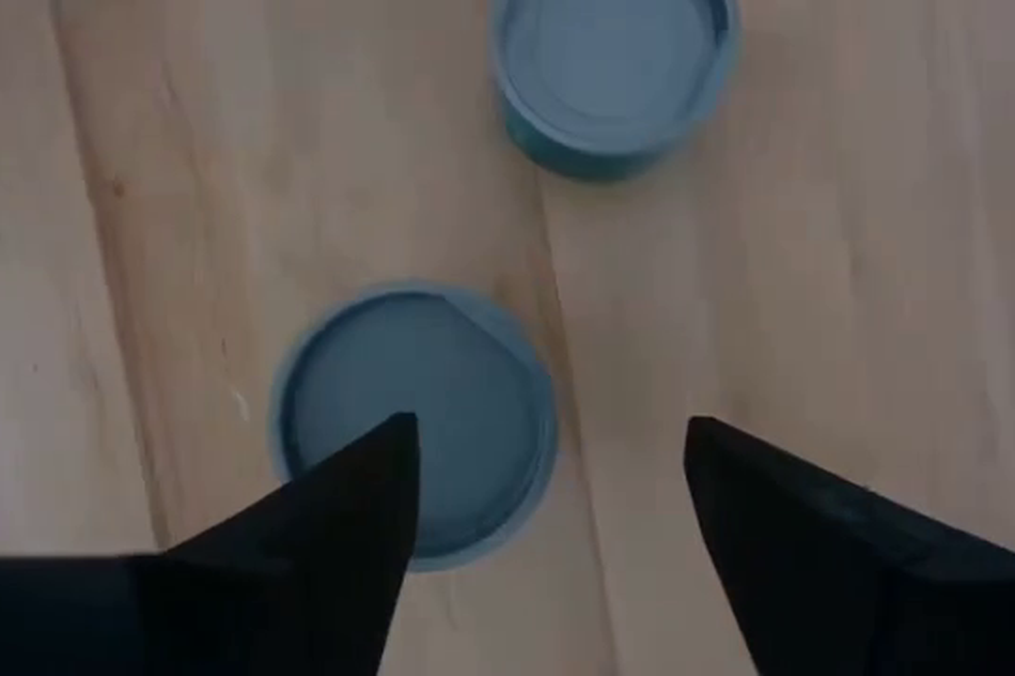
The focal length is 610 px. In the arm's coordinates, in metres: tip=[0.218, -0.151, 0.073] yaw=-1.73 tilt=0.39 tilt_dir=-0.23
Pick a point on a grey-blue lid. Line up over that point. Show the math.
Grey-blue lid: at (478, 417)
Going straight down, the gripper lands at: (552, 433)
Gap right in the image ≈ -0.017 m
Gap up in the image ≈ 0.003 m
Image right, in the arm's axes = (cos(yaw), sin(yaw)) = (cos(-1.73), sin(-1.73)) = (-0.159, -0.987)
Image up, in the arm's axes = (-sin(yaw), cos(yaw)) = (0.987, -0.159)
Move = gap right · image right + gap up · image up = -0.017 · (-0.159, -0.987) + 0.003 · (0.987, -0.159) = (0.006, 0.016) m
Goal = tip + move = (0.218, -0.151) + (0.006, 0.016) = (0.224, -0.135) m
Distance to move = √(0.006² + 0.016²) = 0.017 m
Lined up before moving (within 0.02 m)? 0.017 < 0.02, so yes
